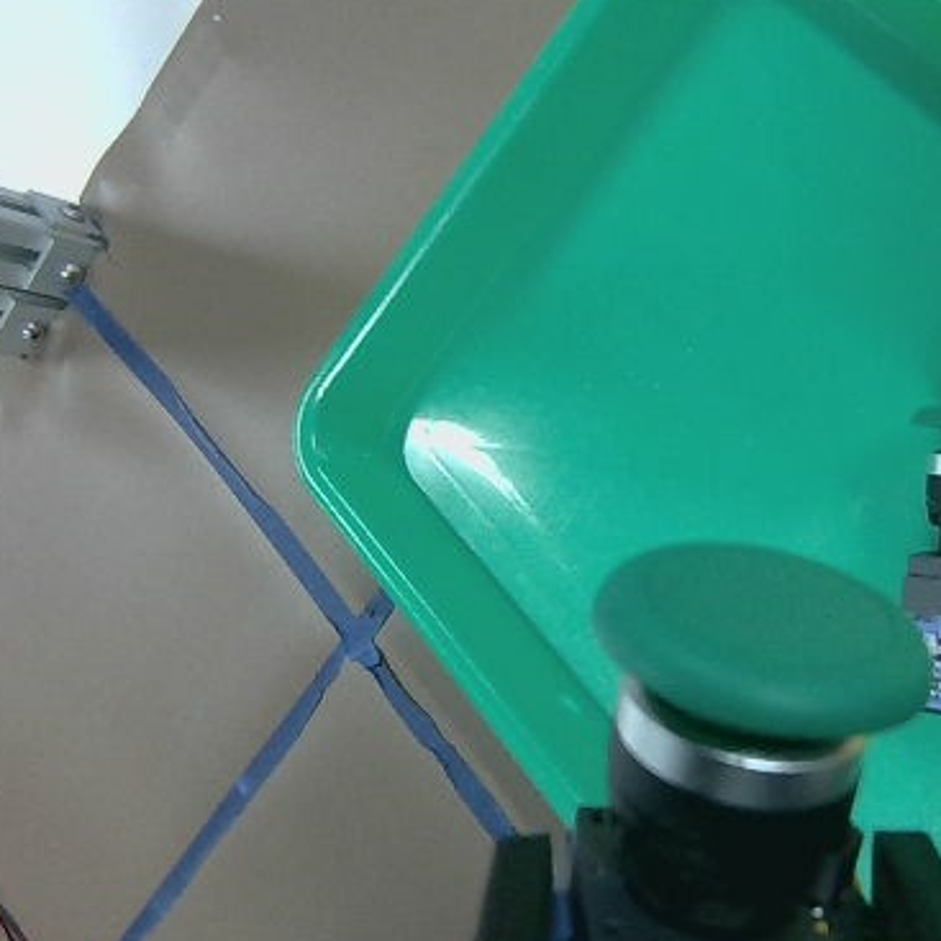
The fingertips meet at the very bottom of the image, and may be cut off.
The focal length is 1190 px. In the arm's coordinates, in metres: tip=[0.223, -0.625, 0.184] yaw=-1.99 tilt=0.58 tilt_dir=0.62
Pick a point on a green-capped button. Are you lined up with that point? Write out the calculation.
Green-capped button: pixel (752, 708)
Going straight down, the gripper lands at: (710, 903)
Offset right in the image: about 0.021 m
Offset up in the image: about 0.027 m
Image right, in the arm's axes = (cos(yaw), sin(yaw)) = (cos(-1.99), sin(-1.99)) = (-0.407, -0.913)
Image up, in the arm's axes = (-sin(yaw), cos(yaw)) = (0.913, -0.407)
Move = offset right * image right + offset up * image up = 0.021 * (-0.407, -0.913) + 0.027 * (0.913, -0.407) = (0.016, -0.030) m
Target = tip + move = (0.223, -0.625) + (0.016, -0.030) = (0.239, -0.655) m
Distance to move = sqrt(0.016^2 + (-0.030)^2) = 0.034 m
Lined up (within 0.02 m)? 0.034 >= 0.02, so no
